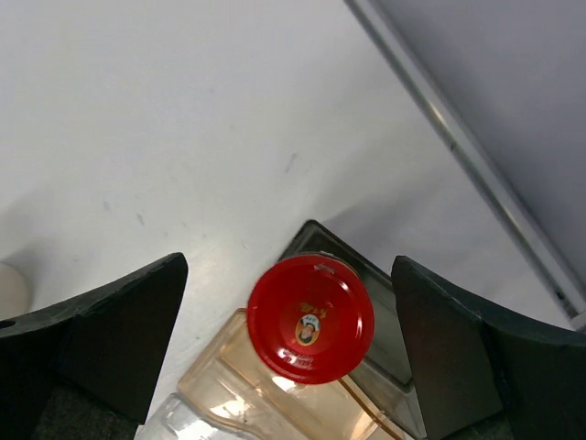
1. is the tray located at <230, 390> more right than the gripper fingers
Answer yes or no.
No.
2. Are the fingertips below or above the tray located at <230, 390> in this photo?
Above.
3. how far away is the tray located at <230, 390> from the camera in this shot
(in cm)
32.1
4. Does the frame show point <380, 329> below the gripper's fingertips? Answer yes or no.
Yes.
